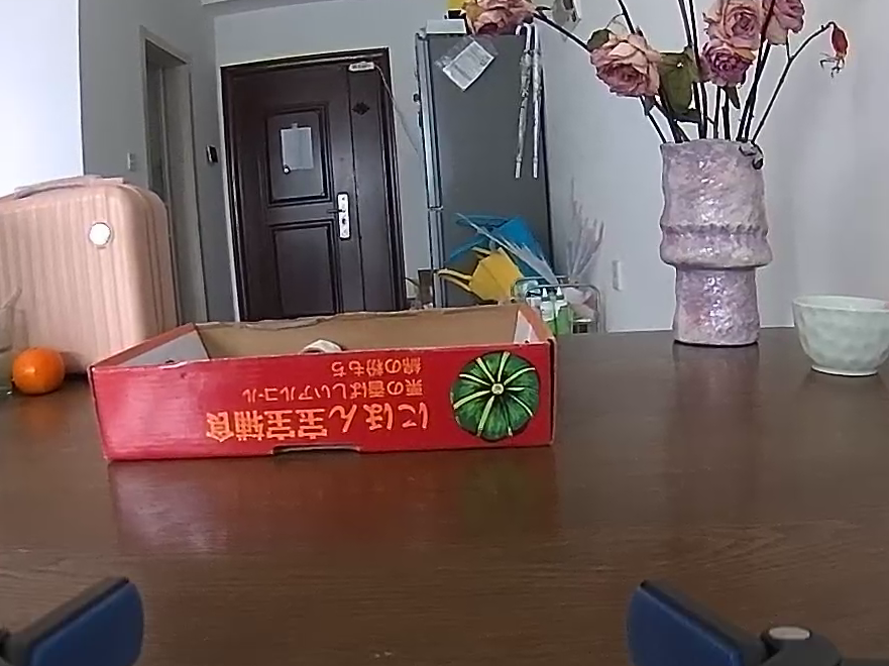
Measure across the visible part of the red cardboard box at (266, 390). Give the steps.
True size ≈ 31.9 cm
Edges: (94, 402), (553, 372)
Size in pixels = √((553 - 94)² + (402 - 372)²) = 460 px
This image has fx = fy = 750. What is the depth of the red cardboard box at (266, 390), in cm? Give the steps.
Distance from the camera = focal length · true size / size in pixels = 750 · 31.9 / 460 = 52.0 cm
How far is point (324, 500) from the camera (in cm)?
42.5
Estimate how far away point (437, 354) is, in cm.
47.9
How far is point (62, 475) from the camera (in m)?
0.498
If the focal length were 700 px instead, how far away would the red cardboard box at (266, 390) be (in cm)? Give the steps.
Distance from the camera = focal length · true size / size in pixels = 700 · 31.9 / 460 = 48.5 cm
